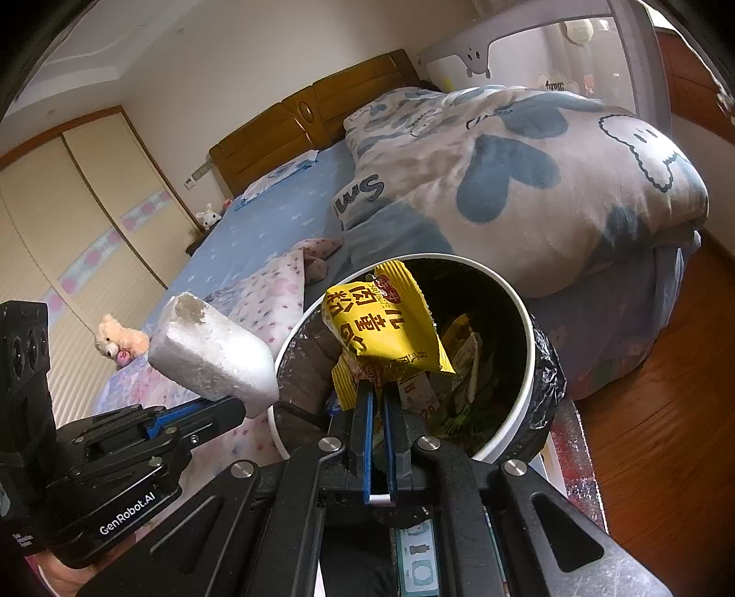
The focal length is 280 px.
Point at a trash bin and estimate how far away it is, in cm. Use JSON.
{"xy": [455, 284], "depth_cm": 23.4}
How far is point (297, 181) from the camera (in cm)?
140.5
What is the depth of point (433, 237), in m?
0.268
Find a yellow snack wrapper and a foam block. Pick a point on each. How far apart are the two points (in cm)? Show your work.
Yellow snack wrapper: at (381, 320), depth ≈ 11.3 cm
Foam block: at (200, 349), depth ≈ 12.2 cm
Gap across the image ≈ 9.1 cm
Depth gap = 12.2 − 11.3 = 0.9 cm
Distance = √(gap across the image² + depth gap²) = √(9.1² + 0.9²) = 9.1 cm
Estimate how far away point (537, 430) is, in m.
0.136
